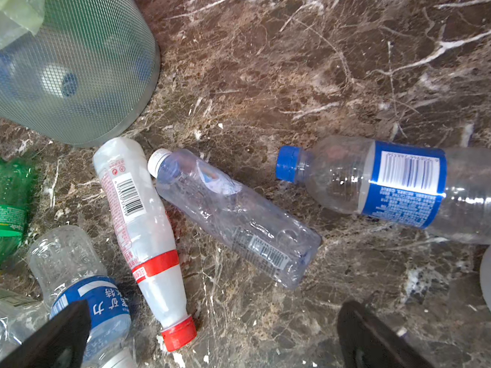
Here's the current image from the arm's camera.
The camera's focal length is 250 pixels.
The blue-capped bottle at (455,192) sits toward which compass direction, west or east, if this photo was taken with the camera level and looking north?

east

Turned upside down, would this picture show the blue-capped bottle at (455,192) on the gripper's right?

no

